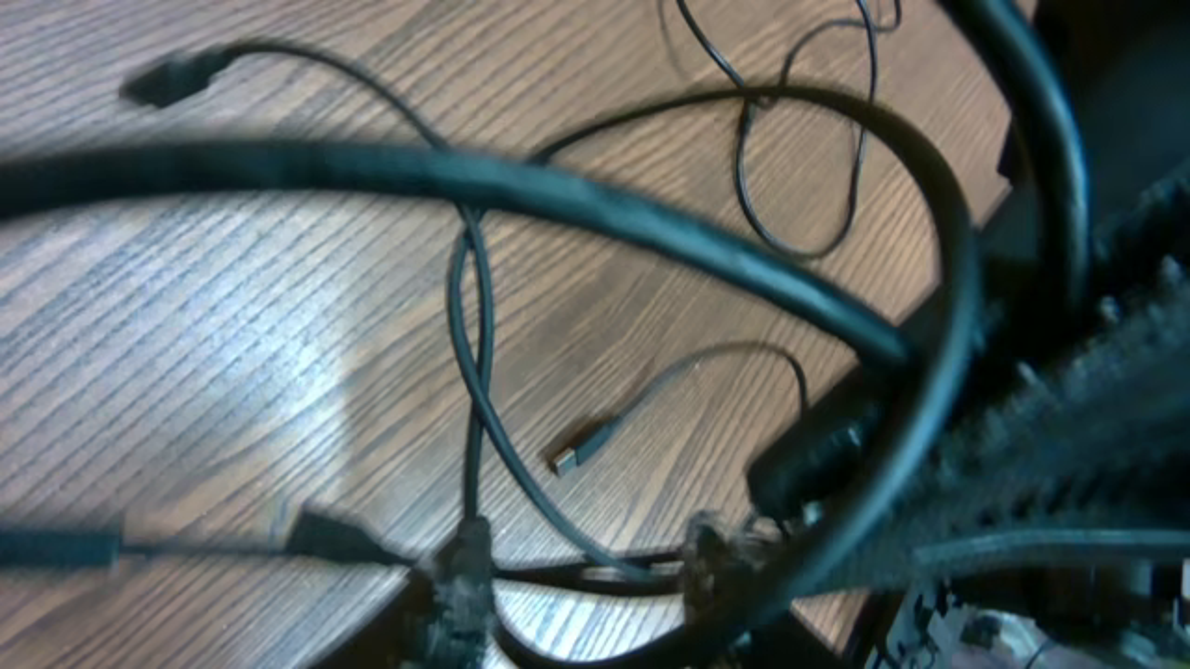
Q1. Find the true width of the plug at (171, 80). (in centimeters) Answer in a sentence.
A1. The real width of the plug at (171, 80) is roughly 1.9 centimetres.

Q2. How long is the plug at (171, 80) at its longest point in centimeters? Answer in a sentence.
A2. From one end to the other, the plug at (171, 80) is roughly 4.5 centimetres.

